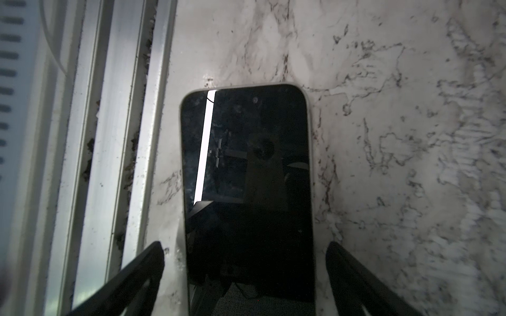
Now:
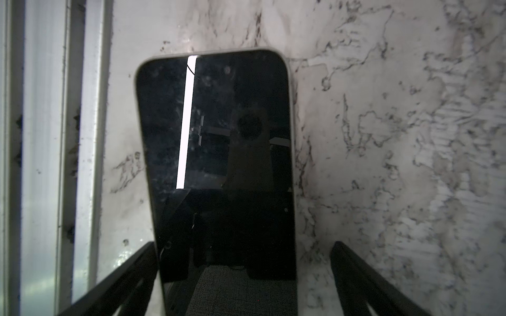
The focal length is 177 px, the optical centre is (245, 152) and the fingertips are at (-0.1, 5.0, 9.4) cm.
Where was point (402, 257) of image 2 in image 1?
[437, 278]
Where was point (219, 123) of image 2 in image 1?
[246, 143]
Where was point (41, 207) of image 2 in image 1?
[100, 216]
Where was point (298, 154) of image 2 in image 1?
[324, 172]
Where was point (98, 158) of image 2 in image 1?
[150, 174]
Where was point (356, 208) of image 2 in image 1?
[383, 225]
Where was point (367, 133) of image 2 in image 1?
[389, 153]
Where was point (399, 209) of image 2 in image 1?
[428, 227]
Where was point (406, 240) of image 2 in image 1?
[439, 260]
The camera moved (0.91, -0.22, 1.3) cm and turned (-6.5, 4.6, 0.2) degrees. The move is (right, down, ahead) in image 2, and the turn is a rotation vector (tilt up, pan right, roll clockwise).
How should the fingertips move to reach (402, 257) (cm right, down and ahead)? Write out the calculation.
Match in image 1: (437, 278)
Lens distortion: small
With the camera's turn undone = (437, 278) rotated by (6.5, -4.6, -0.2) degrees = (398, 242)
Shift in y = 242 − 257 = -15 px
Pixels from centre = 242 − 152 = 90 px
Depth = (focal length × move down − pixels from centre × move ahead) ÷ shift = (177 × (-0.22) − 90 × 1.3) ÷ (-15) = (-38.94 − 117) ÷ (-15) = -155.94 ÷ (-15) = 10.4 cm
Right of the camera ≈ 9.3 cm
Down from the camera ≈ 5.8 cm
Offset = (right, down, depth) − fingertips = (9.3, 5.8, 10.4) − (-0.1, 5.0, 9.4) = (9.4, 0.8, 1.0) cm
Would closing now pinch that exact spot? no
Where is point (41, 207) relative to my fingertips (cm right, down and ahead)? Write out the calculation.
Match in image 1: (100, 216)
Lens distortion: small
With the camera's turn undone = (100, 216) rotated by (6.5, -4.6, -0.2) degrees = (81, 198)
Shift in x = 81 − 41 = 40 px
Pixels from centre = 81 − 245 = -164 px
Depth = (focal length × move right − pixels from centre × move ahead) ÷ shift = (177 × 0.91 − (-164) × 1.3) ÷ 40 = (161.07 − (-213.2)) ÷ 40 = 374.27 ÷ 40 = 9.4 cm
Right of the camera = (x − centre x) × depth ÷ focal length = (41 − 245) × 9.4 ÷ 177 = -10.8 cm
Down from the camera = (y − centre y) × depth ÷ focal length = (207 − 152) × 9.4 ÷ 177 = 2.9 cm
Offset = (right, down, depth) − fingertips = (-10.8, 2.9, 9.4) − (-0.1, 5.0, 9.4) = (-10.7, -2.1, 0.0) cm
Would closing now pinch that exact spot? no
